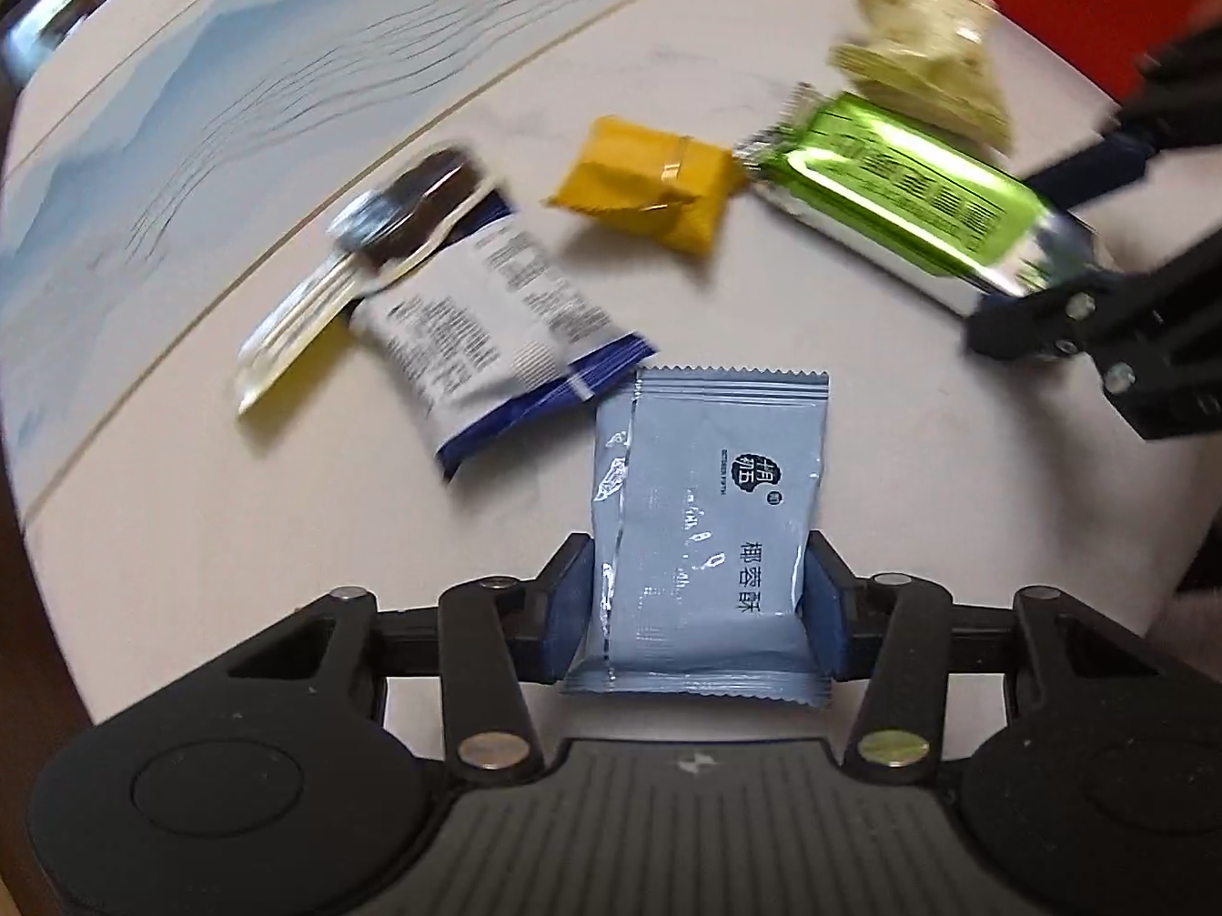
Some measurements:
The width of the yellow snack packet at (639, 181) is 4.7 cm.
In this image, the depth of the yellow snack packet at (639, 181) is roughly 19.3 cm.
